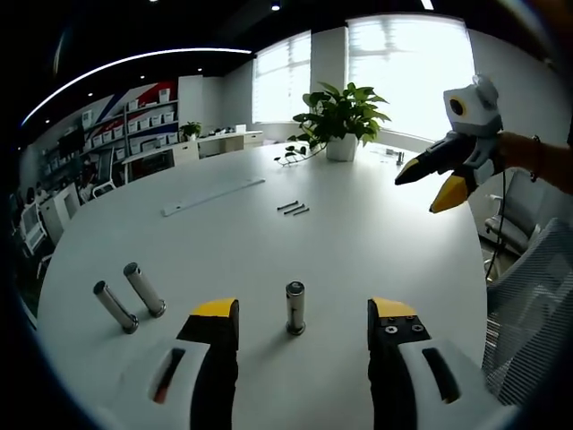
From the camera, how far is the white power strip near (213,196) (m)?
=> Roughly 0.43 m.
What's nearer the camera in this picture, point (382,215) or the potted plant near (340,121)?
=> Point (382,215).
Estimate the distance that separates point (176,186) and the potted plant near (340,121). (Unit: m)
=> Roughly 0.64 m.
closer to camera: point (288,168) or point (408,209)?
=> Point (408,209).
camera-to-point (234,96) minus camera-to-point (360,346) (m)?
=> Roughly 3.92 m.
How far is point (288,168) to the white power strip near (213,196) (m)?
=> Roughly 0.30 m.
